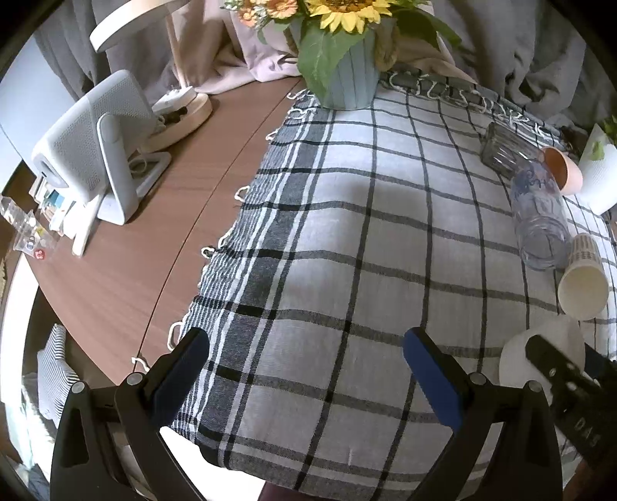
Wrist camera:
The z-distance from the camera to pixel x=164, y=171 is 30.1 centimeters.
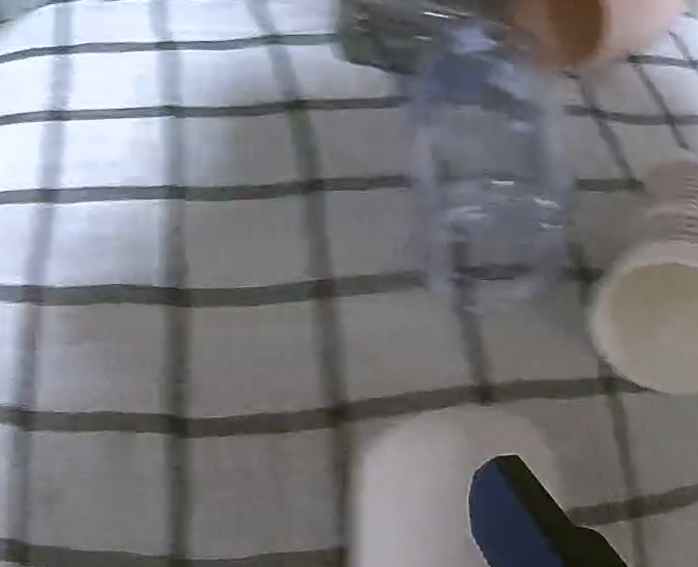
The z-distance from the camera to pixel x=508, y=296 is 25.8 centimeters.
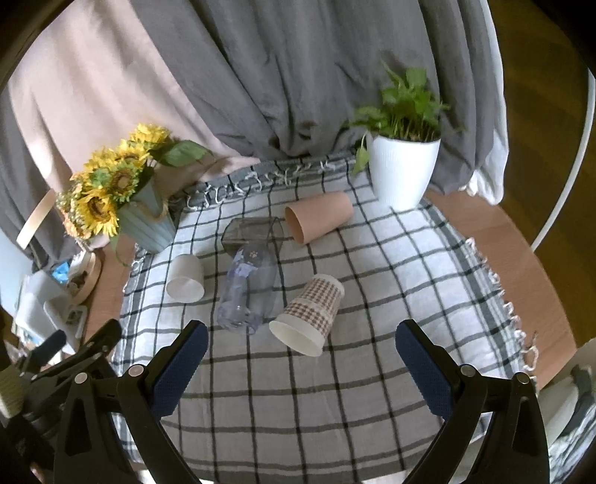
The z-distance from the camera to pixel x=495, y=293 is 27.2 centimeters.
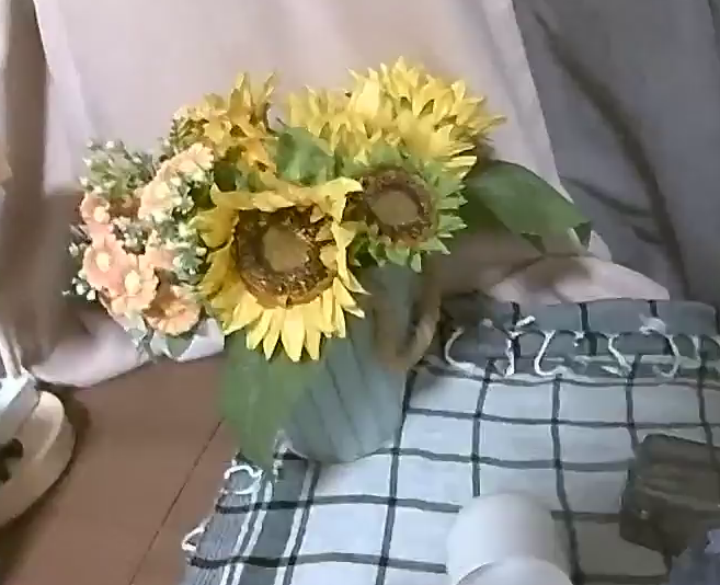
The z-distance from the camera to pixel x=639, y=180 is 55.5 centimeters.
